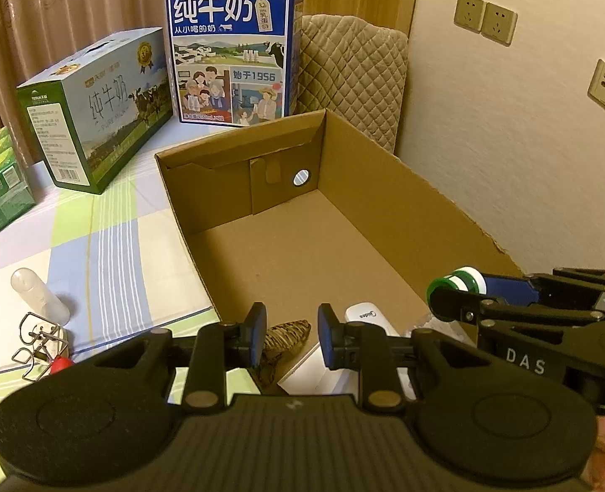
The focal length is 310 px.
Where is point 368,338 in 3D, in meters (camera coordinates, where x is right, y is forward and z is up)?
(0.021, 0.094, -0.029)

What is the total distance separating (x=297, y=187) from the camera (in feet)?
1.408

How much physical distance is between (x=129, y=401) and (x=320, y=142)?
0.381m

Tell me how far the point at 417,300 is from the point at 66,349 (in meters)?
0.404

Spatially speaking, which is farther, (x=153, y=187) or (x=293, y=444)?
(x=153, y=187)

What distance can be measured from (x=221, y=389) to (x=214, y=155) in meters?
0.295

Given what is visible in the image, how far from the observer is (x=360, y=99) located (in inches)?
28.13

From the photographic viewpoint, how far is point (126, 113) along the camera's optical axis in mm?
434

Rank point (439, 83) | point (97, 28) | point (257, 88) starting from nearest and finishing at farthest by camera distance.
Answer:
1. point (257, 88)
2. point (439, 83)
3. point (97, 28)

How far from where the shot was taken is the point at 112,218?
394 mm

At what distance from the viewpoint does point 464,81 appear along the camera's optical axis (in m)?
0.645

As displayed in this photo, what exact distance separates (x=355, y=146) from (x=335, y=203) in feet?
0.348

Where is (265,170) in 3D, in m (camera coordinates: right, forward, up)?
(-0.045, 0.372, 0.092)

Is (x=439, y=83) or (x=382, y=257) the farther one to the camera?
(x=439, y=83)

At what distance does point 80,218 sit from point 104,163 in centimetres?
9.7

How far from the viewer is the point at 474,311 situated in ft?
0.507

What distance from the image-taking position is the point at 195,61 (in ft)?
1.534

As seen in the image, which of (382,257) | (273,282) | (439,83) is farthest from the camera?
(439,83)

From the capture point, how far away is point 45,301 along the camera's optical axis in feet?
0.826

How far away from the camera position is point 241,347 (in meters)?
0.102

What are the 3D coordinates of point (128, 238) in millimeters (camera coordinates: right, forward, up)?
(-234, 375, 9)

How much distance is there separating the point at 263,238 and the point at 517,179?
0.642 metres

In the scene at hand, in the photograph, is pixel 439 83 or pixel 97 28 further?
pixel 97 28
